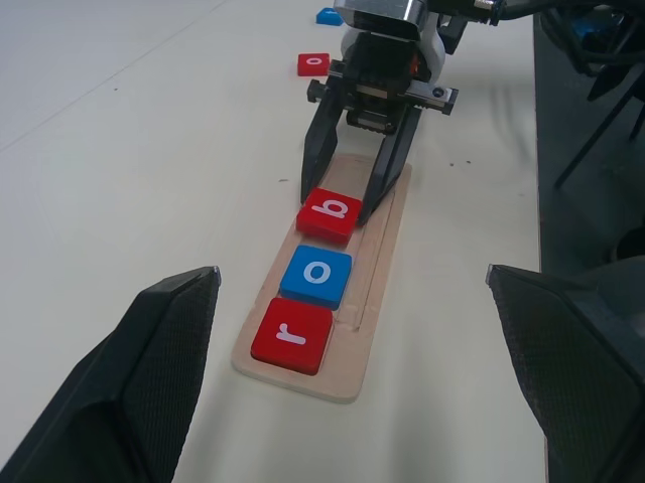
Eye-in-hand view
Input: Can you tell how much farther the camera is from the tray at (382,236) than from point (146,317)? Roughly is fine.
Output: 16 cm
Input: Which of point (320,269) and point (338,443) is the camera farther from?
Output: point (320,269)
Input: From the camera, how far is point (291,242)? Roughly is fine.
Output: 23 cm
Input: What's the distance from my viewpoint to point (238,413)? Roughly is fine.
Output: 17 cm
